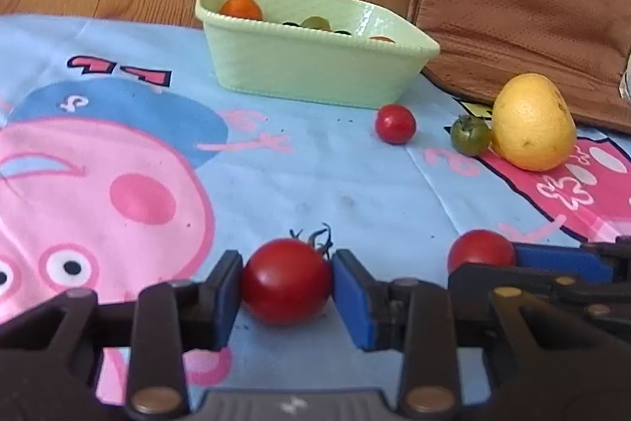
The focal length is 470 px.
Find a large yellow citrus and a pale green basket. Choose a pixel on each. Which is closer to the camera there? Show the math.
Large yellow citrus: pixel (531, 120), depth ≈ 26.1 cm
Pale green basket: pixel (273, 58), depth ≈ 28.9 cm
Depths: 26.1 < 28.9
Closer: large yellow citrus
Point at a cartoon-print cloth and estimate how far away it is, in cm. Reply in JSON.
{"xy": [3, 165], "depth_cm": 19.2}
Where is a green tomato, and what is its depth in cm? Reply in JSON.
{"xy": [469, 132], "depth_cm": 28.2}
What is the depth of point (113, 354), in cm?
12.7
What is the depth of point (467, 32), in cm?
49.6
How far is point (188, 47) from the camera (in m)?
0.369
